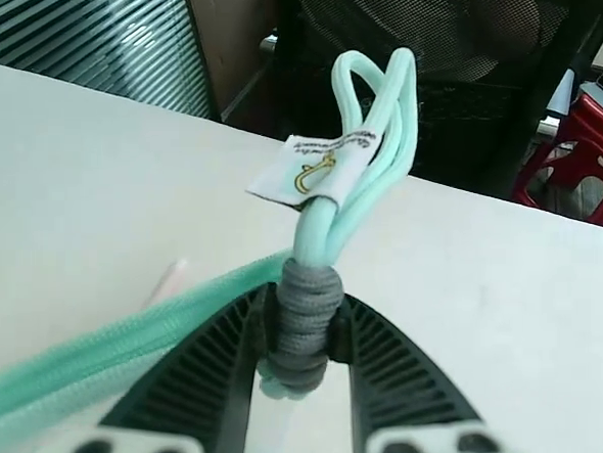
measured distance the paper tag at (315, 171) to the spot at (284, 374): 6.0 cm
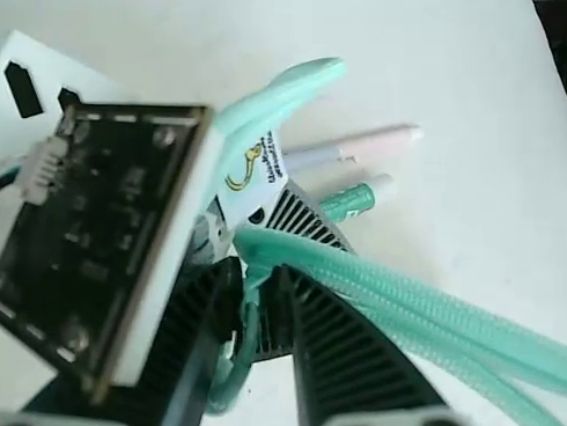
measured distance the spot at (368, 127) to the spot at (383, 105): 2.3 cm
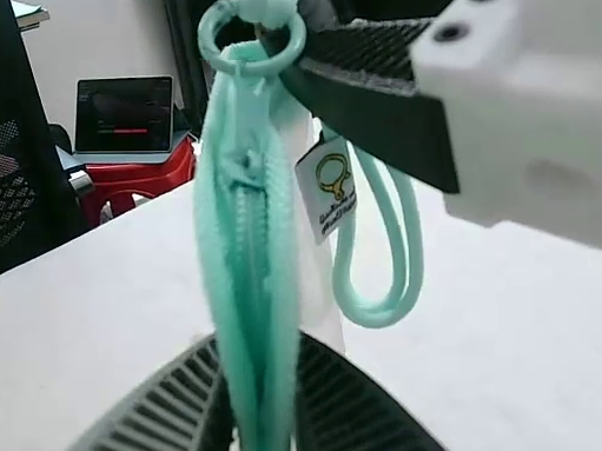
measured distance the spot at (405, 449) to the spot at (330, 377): 2.4 cm
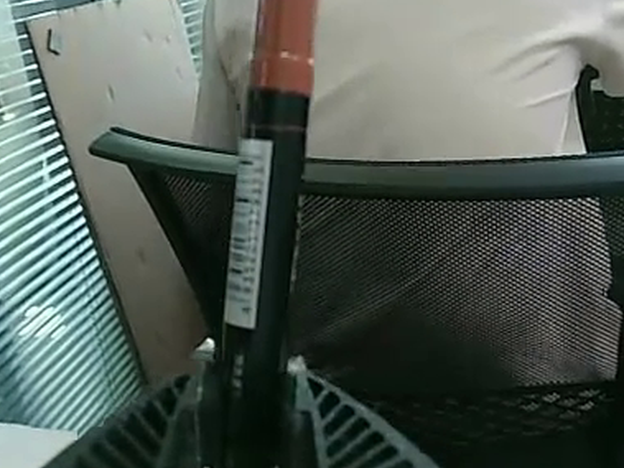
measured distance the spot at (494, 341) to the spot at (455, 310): 5.2 cm
